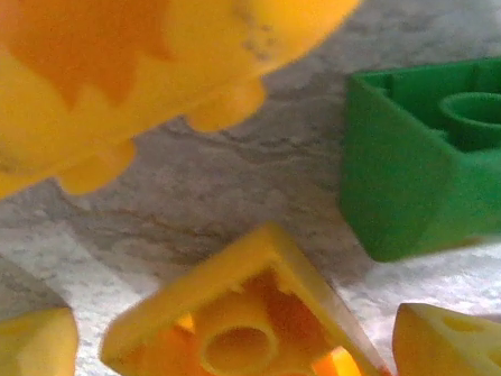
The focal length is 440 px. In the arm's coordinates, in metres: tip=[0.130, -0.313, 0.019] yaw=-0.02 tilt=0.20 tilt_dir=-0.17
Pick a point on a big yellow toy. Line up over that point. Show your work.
Big yellow toy: pixel (86, 29)
Where the gripper would land: (232, 330)
Offset right in the image ~ -0.017 m
Offset up in the image ~ 0.067 m
Image right, in the arm's axes = (cos(yaw), sin(yaw)) = (cos(-0.02), sin(-0.02)) = (1.000, -0.020)
Image up, in the arm's axes = (-sin(yaw), cos(yaw)) = (0.020, 1.000)
Move = offset right * image right + offset up * image up = -0.017 * (1.000, -0.020) + 0.067 * (0.020, 1.000) = (-0.016, 0.067) m
New position = tip + move = (0.130, -0.313) + (-0.016, 0.067) = (0.114, -0.246) m
Length of the move = sqrt((-0.016)**2 + 0.067**2) = 0.069 m
Lined up already (within 0.02 m)? 0.069 >= 0.02, so no
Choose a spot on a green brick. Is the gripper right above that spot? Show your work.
Green brick: pixel (446, 154)
Where the gripper would land: (232, 330)
Offset right in the image ~ 0.021 m
Offset up in the image ~ 0.050 m
Image right, in the arm's axes = (cos(yaw), sin(yaw)) = (cos(-0.02), sin(-0.02)) = (1.000, -0.020)
Image up, in the arm's axes = (-sin(yaw), cos(yaw)) = (0.020, 1.000)
Move = offset right * image right + offset up * image up = 0.021 * (1.000, -0.020) + 0.050 * (0.020, 1.000) = (0.022, 0.050) m
New position = tip + move = (0.130, -0.313) + (0.022, 0.050) = (0.152, -0.263) m
Length of the move = sqrt(0.022**2 + 0.050**2) = 0.055 m
Lined up (within 0.02 m)? 0.055 >= 0.02, so no
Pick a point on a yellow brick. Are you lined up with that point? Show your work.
Yellow brick: pixel (244, 366)
Where the gripper would land: (232, 330)
Offset right in the image ~ -0.001 m
Offset up in the image ~ 0.009 m, ignoring height (the point only appears below the landing spot because of the viewpoint)
Image right, in the arm's axes = (cos(yaw), sin(yaw)) = (cos(-0.02), sin(-0.02)) = (1.000, -0.020)
Image up, in the arm's axes = (-sin(yaw), cos(yaw)) = (0.020, 1.000)
Move = offset right * image right + offset up * image up = -0.001 * (1.000, -0.020) + 0.009 * (0.020, 1.000) = (-0.001, 0.009) m
New position = tip + move = (0.130, -0.313) + (-0.001, 0.009) = (0.129, -0.304) m
Length of the move = sqrt((-0.001)**2 + 0.009**2) = 0.009 m
Lined up (within 0.02 m)? 0.009 < 0.02, so yes
